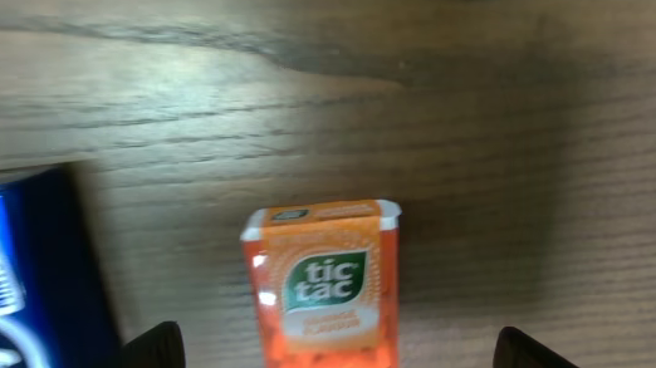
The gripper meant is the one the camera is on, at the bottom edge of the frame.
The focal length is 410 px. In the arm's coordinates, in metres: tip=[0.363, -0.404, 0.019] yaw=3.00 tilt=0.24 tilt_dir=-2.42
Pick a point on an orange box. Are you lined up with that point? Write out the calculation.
Orange box: at (323, 305)
Spot straight below the gripper: (328, 333)
Offset right in the image ≈ -0.001 m
Offset up in the image ≈ 0.008 m
Image right, in the arm's axes = (cos(yaw), sin(yaw)) = (cos(3.00), sin(3.00)) = (-0.990, 0.141)
Image up, in the arm's axes = (-sin(yaw), cos(yaw)) = (-0.141, -0.990)
Move = offset right × image right + offset up × image up = -0.001 × (-0.990, 0.141) + 0.008 × (-0.141, -0.990) = (0.000, -0.008) m
Target = tip + move = (0.363, -0.404) + (0.000, -0.008) = (0.363, -0.412) m
Length of the move = √(0.000² + (-0.008)²) = 0.008 m
Lined up (within 0.02 m)? 0.008 < 0.02, so yes
